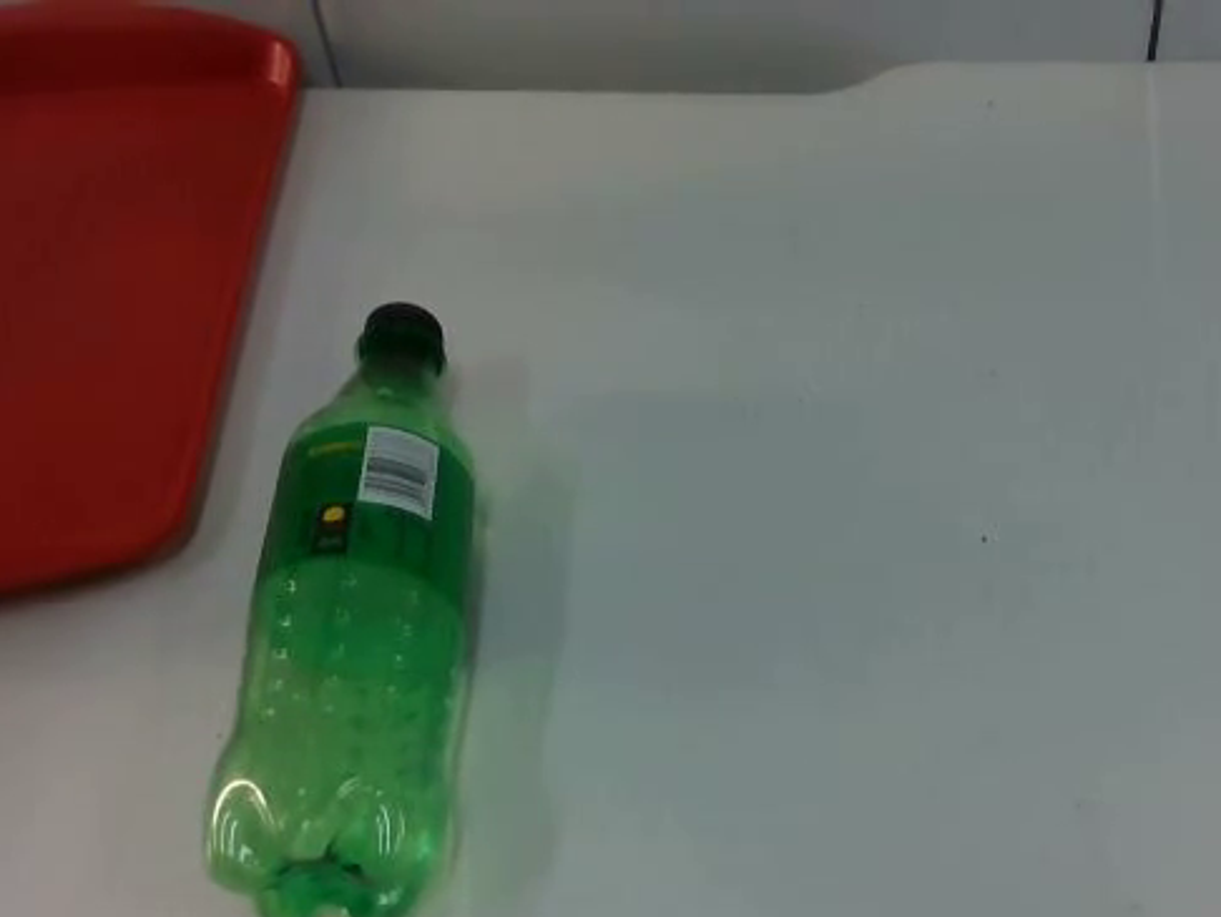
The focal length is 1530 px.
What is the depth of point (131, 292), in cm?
63.8
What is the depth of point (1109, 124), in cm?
69.1
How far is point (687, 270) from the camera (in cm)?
63.7
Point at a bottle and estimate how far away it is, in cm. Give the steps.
Pixel: (332, 780)
Endpoints: (252, 608), (462, 628)
Apparent size = sqrt((462 - 252)^2 + (628 - 608)^2) = 211 px
True size: about 6.1 cm
Depth = focal length * true size / apparent size = 1530 * 6.1 / 211 = 44.2 cm
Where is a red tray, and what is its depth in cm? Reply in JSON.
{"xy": [141, 119], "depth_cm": 72.3}
